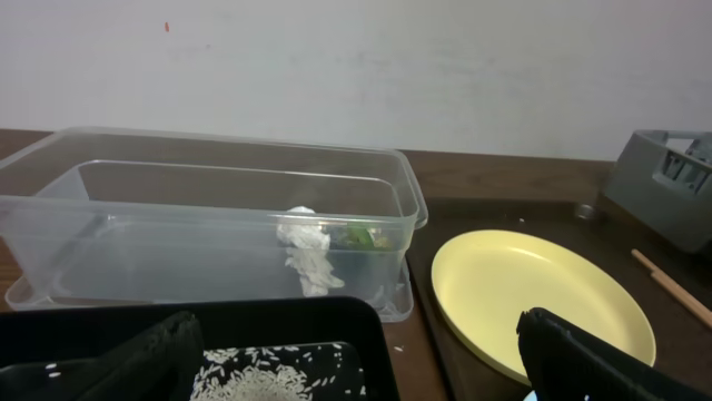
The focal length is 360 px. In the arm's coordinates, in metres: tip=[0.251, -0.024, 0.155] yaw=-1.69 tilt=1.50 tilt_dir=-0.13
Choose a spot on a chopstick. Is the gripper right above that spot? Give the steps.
Chopstick: at (688, 301)
Going straight down, the gripper lands: below the picture
Offset right in the picture ≈ 0.345 m
Offset up in the picture ≈ 0.191 m
Picture right, in the arm's axes = (cos(yaw), sin(yaw)) = (cos(-1.69), sin(-1.69)) = (-0.119, -0.993)
Picture up, in the arm's axes = (-sin(yaw), cos(yaw)) = (0.993, -0.119)
Move = offset right * picture right + offset up * picture up = 0.345 * (-0.119, -0.993) + 0.191 * (0.993, -0.119) = (0.149, -0.365) m
New position = tip + move = (0.251, -0.024) + (0.149, -0.365) = (0.400, -0.389) m
Distance to move = sqrt(0.149^2 + (-0.365)^2) = 0.394 m
Lined up (within 0.02 m)? 0.394 >= 0.02, so no
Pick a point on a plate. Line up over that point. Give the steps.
Plate: at (505, 272)
Going straight down, the gripper lands: below the picture
Offset right in the picture ≈ 0.169 m
Offset up in the picture ≈ 0.215 m
Picture right, in the arm's axes = (cos(yaw), sin(yaw)) = (cos(-1.69), sin(-1.69)) = (-0.119, -0.993)
Picture up, in the arm's axes = (-sin(yaw), cos(yaw)) = (0.993, -0.119)
Move = offset right * picture right + offset up * picture up = 0.169 * (-0.119, -0.993) + 0.215 * (0.993, -0.119) = (0.193, -0.193) m
New position = tip + move = (0.251, -0.024) + (0.193, -0.193) = (0.444, -0.217) m
Distance to move = sqrt(0.193^2 + (-0.193)^2) = 0.273 m
Lined up already (within 0.02 m)? 0.273 >= 0.02, so no
